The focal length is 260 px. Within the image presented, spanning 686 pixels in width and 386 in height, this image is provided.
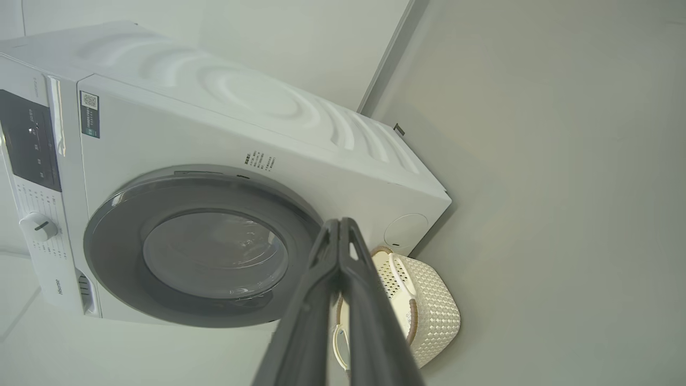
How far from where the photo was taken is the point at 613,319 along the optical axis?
1.041 ft

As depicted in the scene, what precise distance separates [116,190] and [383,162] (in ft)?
1.57

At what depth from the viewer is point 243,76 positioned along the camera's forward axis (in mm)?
592

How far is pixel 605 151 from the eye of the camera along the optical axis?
0.37 metres

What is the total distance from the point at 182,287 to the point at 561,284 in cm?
72.7

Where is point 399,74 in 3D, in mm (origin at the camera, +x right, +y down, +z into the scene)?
(228, -461, 1022)

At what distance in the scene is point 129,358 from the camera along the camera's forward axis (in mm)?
1046

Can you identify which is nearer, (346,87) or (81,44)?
(81,44)

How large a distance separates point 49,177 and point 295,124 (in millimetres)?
391

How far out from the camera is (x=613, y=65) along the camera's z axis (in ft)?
1.26

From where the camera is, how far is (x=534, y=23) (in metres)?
0.53

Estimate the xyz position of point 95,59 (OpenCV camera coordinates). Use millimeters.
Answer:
(-362, -198, 374)

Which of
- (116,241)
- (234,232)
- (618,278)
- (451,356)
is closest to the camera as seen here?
(618,278)

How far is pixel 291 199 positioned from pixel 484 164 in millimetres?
413

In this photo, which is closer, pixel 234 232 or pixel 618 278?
pixel 618 278

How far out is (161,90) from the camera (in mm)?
385

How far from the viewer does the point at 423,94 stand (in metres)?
0.83

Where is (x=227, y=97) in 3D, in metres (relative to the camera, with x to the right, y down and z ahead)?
(-0.201, -0.171, 0.468)

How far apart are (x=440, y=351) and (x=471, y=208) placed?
0.951 feet

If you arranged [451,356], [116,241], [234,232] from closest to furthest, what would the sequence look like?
[116,241], [451,356], [234,232]

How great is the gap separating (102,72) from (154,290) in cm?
44.2

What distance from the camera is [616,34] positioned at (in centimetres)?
38.9

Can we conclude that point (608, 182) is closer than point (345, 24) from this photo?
Yes
